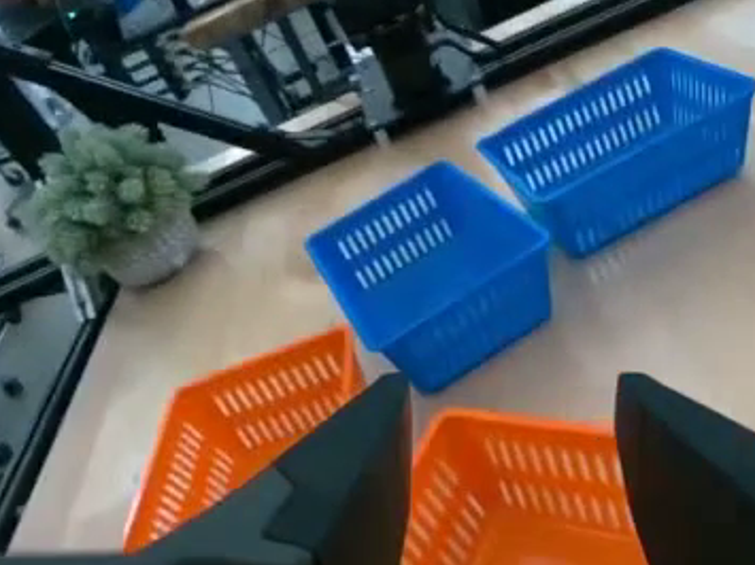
Determine whether the tilted orange basket at (526, 546) is within 6 inches of the end-effector fingertips. (yes/no)
no
